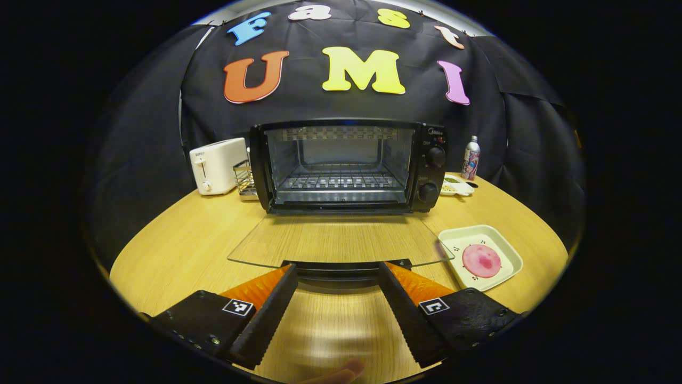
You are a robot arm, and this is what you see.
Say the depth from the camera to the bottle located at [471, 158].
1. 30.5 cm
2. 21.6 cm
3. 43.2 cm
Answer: 3
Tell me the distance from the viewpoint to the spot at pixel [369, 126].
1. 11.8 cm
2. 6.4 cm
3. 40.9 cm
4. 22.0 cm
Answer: 4
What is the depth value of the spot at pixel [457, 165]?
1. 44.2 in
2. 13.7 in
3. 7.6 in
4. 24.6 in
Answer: 4
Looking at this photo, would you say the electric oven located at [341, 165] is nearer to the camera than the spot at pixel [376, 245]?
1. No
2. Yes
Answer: 1
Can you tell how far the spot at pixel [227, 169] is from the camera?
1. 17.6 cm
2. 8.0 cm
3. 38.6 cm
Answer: 3
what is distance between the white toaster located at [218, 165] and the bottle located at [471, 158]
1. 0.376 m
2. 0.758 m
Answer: 2
